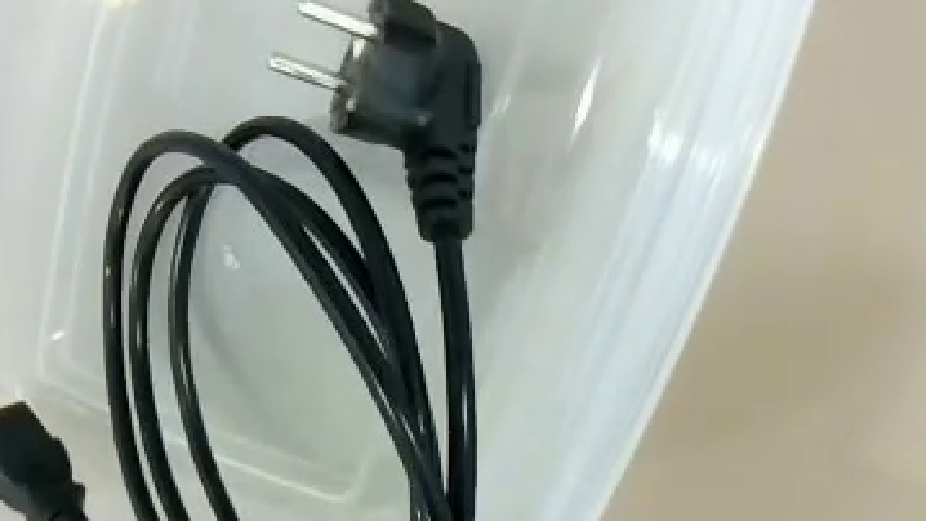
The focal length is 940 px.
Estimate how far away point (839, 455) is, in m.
0.259
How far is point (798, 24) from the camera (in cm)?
13.3
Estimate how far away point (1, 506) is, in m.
0.278
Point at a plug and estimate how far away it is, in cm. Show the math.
Location: (406, 86)
Edge pixels: (362, 139), (470, 42)
Size in pixels = √((470 − 362)² + (139 − 42)²) = 145 px
Real size ≈ 3.3 cm
Distance = focal length × real size ÷ size in pixels = 940 × 3.3 ÷ 145 = 21.4 cm
